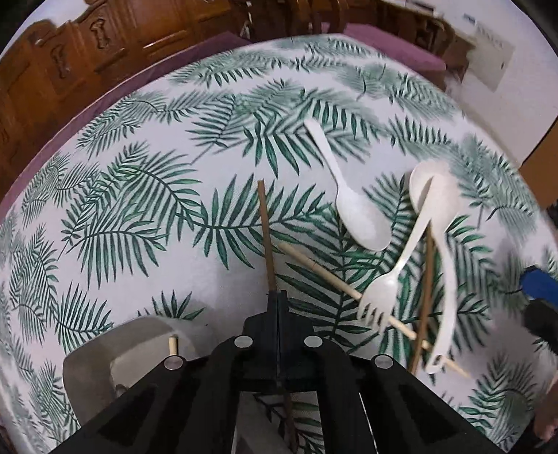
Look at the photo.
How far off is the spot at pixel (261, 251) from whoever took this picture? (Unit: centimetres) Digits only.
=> 16
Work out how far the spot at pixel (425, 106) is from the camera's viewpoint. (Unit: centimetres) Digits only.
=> 25
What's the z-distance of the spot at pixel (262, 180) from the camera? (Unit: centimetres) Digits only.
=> 19
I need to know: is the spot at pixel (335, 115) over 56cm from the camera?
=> no
